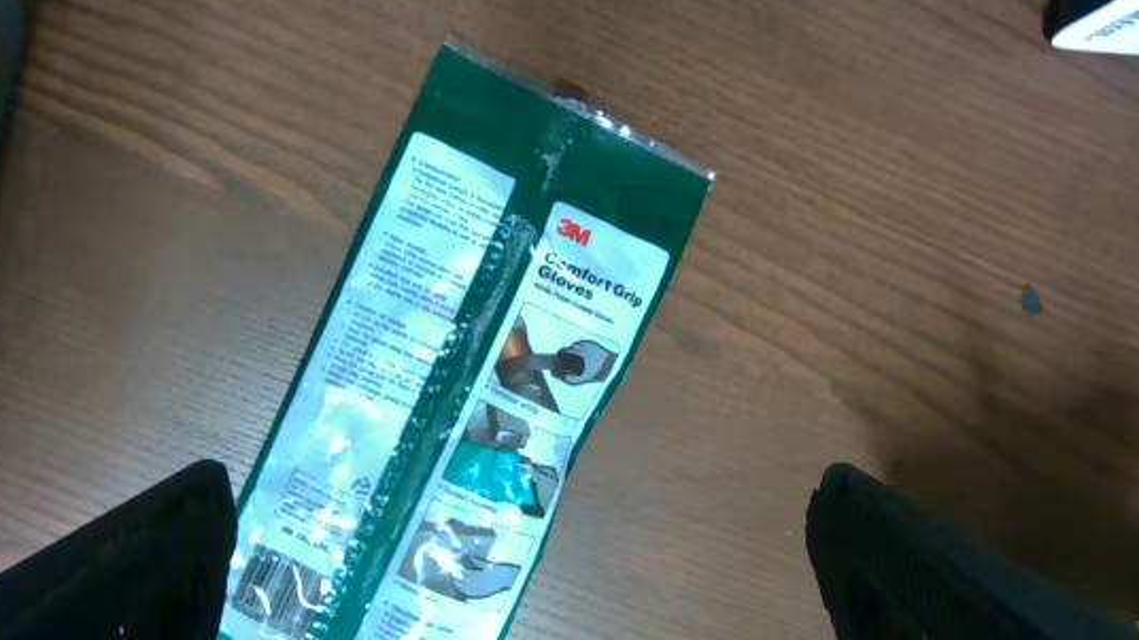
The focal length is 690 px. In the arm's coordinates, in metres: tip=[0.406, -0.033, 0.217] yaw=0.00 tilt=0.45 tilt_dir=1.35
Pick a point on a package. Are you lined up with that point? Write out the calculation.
Package: at (523, 234)
Going straight down, the gripper lands at: (467, 324)
Offset right in the picture ≈ 0.025 m
Offset up in the picture ≈ 0.040 m
Picture right, in the arm's axes = (cos(yaw), sin(yaw)) = (cos(0.00), sin(0.00)) = (1.000, 0.000)
Picture up, in the arm's axes = (-sin(yaw), cos(yaw)) = (0.000, 1.000)
Move = offset right × picture right + offset up × picture up = 0.025 × (1.000, 0.000) + 0.040 × (0.000, 1.000) = (0.025, 0.040) m
Target = tip + move = (0.406, -0.033) + (0.025, 0.040) = (0.431, 0.007) m
Distance to move = √(0.025² + 0.040²) = 0.047 m
Lined up (within 0.02 m)? 0.047 ≥ 0.02, so no
